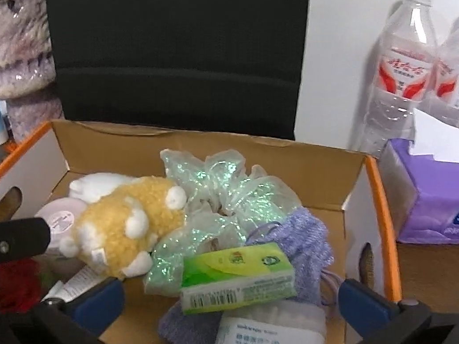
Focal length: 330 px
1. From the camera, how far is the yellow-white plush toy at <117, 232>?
20.1 cm
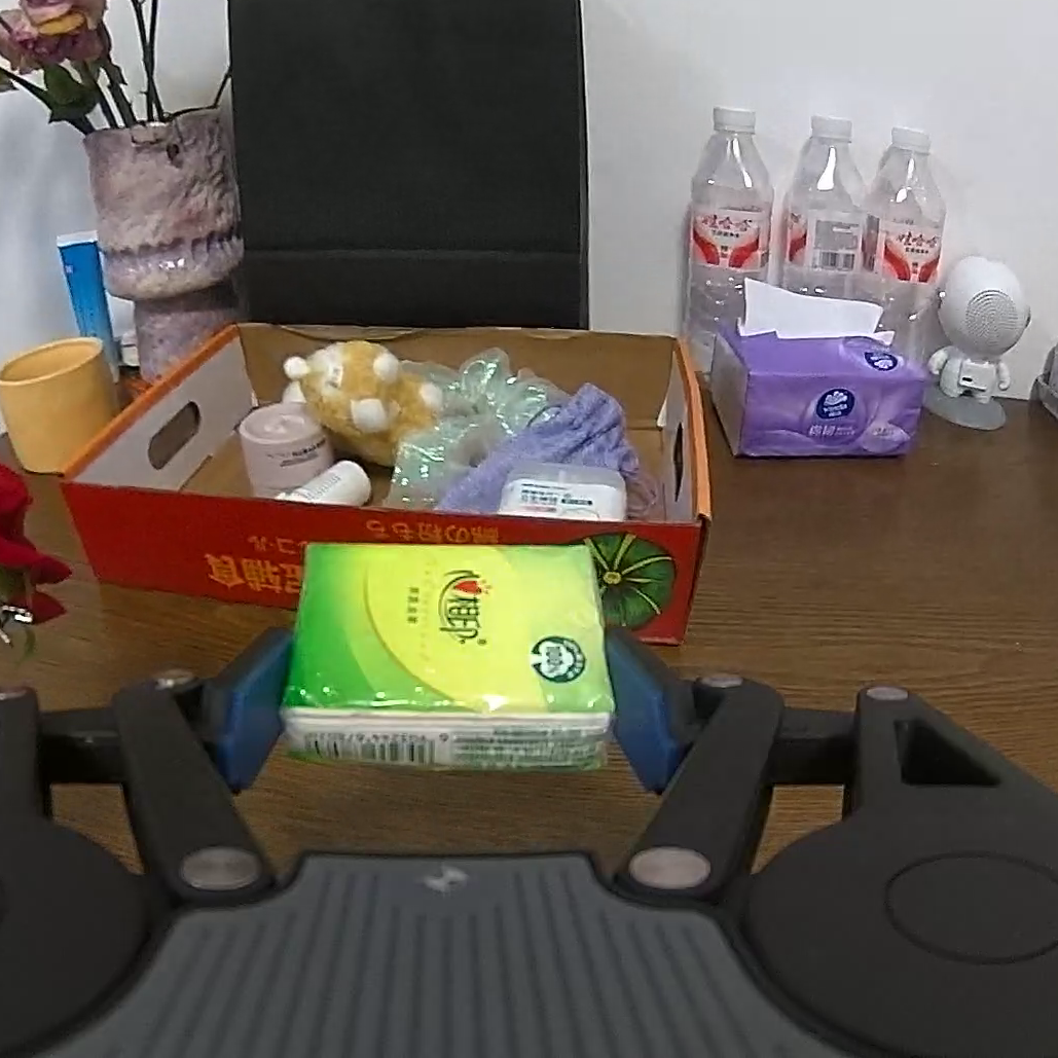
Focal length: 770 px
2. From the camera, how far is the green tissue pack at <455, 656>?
13.4 cm
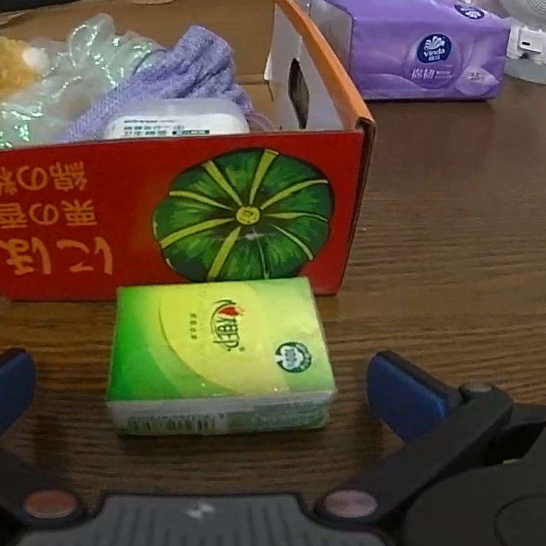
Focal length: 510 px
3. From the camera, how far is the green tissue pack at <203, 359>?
14.7 cm
